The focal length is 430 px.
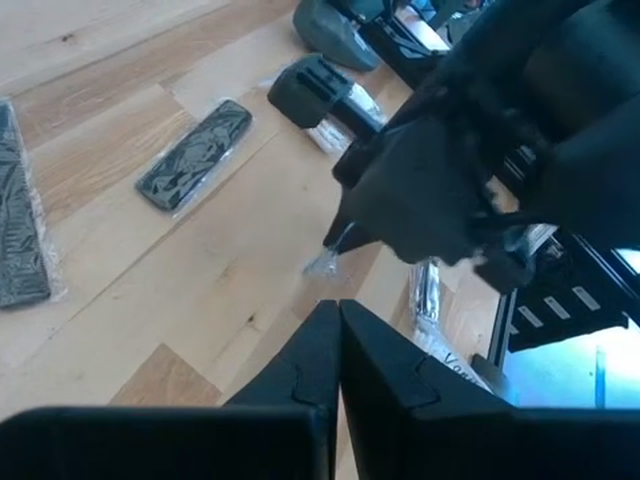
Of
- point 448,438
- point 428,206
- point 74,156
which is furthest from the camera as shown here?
point 74,156

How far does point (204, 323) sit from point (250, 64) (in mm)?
247

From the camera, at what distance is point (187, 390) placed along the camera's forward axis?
0.775ft

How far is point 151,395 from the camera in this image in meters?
0.225

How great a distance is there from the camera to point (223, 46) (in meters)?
0.381

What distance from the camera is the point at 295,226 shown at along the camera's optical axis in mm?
335

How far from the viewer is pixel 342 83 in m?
0.254

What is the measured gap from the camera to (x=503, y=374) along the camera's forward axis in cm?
38.6

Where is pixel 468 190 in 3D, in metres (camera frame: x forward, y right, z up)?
(0.199, 0.067, 0.023)

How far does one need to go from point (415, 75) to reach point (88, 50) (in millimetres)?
374

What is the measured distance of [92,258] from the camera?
23.8cm

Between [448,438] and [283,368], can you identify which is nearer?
[448,438]

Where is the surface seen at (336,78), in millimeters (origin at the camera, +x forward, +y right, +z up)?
(256, 10, 95)

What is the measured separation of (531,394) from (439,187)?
78.64 inches

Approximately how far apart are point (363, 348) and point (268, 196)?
0.265 m

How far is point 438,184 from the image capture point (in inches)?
7.62

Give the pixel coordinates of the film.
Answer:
(323, 262)

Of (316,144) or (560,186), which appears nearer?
(560,186)
